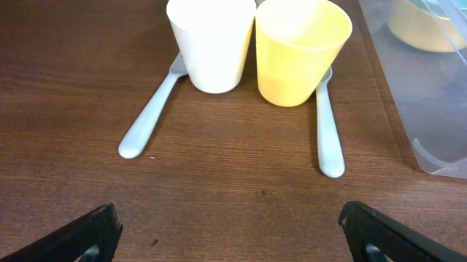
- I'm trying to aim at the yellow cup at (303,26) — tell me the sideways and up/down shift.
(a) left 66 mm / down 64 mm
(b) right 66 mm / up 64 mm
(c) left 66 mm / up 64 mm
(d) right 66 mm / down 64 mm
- (b)
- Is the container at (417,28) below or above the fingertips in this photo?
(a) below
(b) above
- (b)
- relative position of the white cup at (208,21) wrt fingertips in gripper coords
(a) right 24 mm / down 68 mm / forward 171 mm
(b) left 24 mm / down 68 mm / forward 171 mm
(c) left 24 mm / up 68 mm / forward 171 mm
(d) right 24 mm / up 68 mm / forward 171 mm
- (c)
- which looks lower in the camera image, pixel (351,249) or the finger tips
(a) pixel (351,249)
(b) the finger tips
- (a)
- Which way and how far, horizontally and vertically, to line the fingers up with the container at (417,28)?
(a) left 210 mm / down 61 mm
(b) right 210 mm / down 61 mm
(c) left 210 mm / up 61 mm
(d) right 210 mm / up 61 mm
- (d)
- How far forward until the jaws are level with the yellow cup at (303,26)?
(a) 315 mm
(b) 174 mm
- (b)
